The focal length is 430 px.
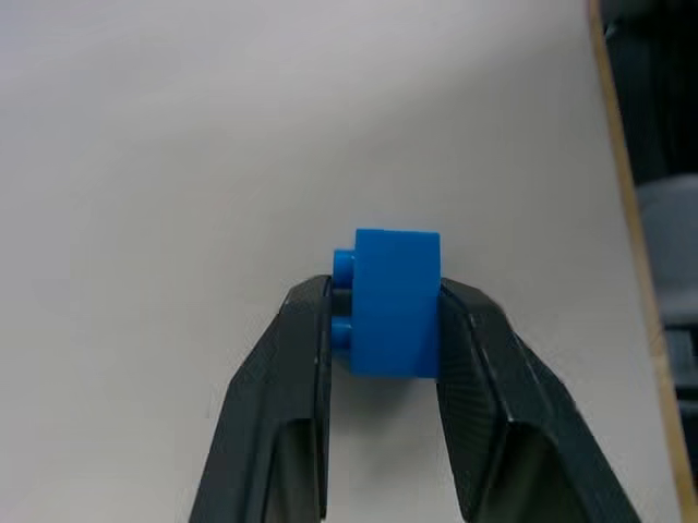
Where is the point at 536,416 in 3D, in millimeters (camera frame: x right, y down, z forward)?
(26, 21, 59)

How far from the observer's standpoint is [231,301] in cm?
10.3

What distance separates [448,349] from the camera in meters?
0.079

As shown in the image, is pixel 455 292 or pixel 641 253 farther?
pixel 641 253

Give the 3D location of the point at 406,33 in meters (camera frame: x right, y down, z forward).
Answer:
(0.017, -0.068, 0.126)

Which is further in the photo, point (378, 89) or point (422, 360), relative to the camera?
point (378, 89)

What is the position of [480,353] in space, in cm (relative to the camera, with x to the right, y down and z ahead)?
(2.0, 1.4, 6.6)

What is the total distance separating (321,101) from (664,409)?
112mm

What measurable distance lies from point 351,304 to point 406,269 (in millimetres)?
15

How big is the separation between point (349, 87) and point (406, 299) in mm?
68

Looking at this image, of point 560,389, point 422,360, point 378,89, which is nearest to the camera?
point 560,389

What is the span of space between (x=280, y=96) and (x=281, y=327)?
0.076m

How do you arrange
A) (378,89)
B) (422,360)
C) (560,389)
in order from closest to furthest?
(560,389) < (422,360) < (378,89)

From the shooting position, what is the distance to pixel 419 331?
85mm

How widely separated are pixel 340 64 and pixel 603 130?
74 mm

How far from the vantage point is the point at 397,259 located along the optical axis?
0.088 meters

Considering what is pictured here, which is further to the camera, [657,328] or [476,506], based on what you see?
[657,328]

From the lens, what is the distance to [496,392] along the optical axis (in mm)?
61

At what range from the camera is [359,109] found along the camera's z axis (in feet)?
0.391

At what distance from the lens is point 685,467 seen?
90 mm

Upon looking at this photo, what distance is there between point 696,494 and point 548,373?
5.8cm

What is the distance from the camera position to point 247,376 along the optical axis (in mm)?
65

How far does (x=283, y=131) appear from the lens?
0.384ft
